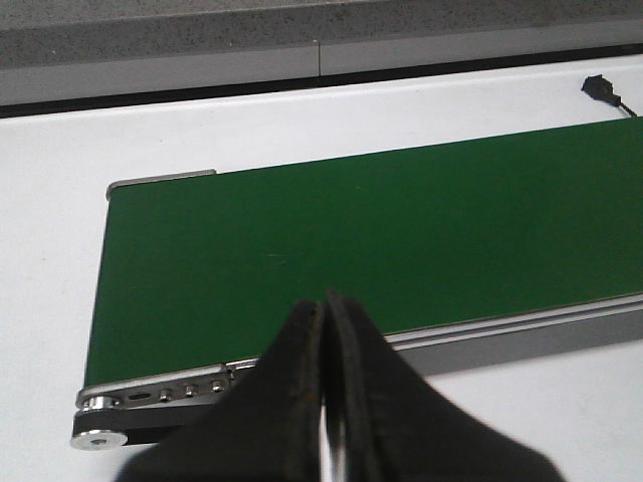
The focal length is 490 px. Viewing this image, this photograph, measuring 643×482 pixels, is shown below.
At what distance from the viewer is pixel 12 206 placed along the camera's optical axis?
44.2cm

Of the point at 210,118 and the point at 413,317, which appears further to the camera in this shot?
the point at 210,118

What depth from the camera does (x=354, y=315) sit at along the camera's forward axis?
0.10 m

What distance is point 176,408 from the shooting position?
268 mm

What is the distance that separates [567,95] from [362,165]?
0.29 metres

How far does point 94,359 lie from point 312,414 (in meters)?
0.24

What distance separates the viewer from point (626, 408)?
12.62 inches

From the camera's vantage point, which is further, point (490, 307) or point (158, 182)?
point (158, 182)

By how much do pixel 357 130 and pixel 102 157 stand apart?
0.25 meters

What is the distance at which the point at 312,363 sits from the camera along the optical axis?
3.46 inches

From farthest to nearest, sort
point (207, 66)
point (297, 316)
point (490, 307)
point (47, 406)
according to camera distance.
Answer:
point (207, 66) → point (47, 406) → point (490, 307) → point (297, 316)

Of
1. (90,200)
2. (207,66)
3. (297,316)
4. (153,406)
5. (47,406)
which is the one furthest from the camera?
(207,66)

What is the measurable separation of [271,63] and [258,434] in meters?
0.49

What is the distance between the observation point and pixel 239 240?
32.9 centimetres

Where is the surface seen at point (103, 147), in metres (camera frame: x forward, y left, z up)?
(0.489, 0.215, 0.071)

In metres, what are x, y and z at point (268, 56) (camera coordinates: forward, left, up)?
(0.511, 0.055, 0.167)

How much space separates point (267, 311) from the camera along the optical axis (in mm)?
295

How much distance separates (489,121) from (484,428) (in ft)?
1.56

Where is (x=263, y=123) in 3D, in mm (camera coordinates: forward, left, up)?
(507, 60, 98)

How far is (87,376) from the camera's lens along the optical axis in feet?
0.89

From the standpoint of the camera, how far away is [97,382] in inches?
10.58

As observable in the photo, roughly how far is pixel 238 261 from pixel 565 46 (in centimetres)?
46.1
